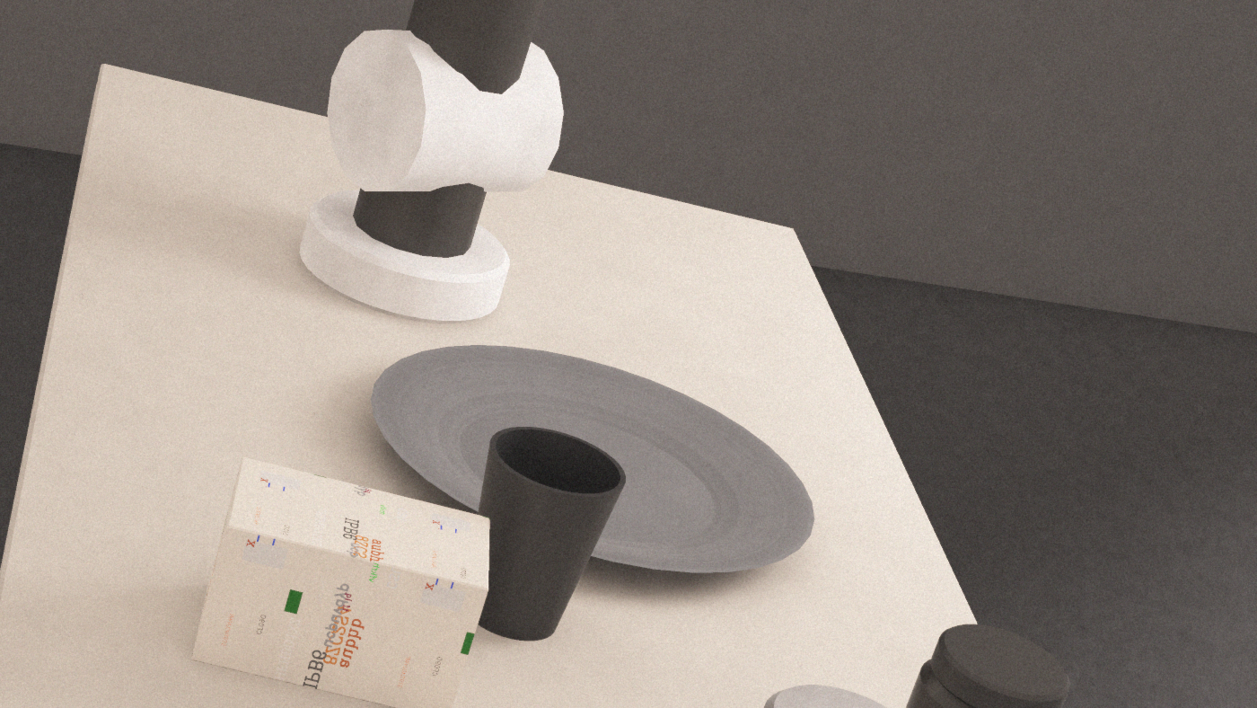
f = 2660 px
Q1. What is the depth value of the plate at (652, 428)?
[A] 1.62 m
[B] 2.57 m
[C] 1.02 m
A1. [A]

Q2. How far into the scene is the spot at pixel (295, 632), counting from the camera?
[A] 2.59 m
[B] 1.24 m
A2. [B]

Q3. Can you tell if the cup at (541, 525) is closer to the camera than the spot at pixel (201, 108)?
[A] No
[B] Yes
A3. [B]

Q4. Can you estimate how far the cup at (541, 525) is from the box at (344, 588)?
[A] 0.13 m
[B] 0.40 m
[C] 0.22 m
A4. [A]

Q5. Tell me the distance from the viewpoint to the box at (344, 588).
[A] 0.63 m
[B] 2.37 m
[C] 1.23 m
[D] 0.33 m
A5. [C]

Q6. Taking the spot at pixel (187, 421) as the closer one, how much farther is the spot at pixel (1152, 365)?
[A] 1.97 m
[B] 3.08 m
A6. [B]

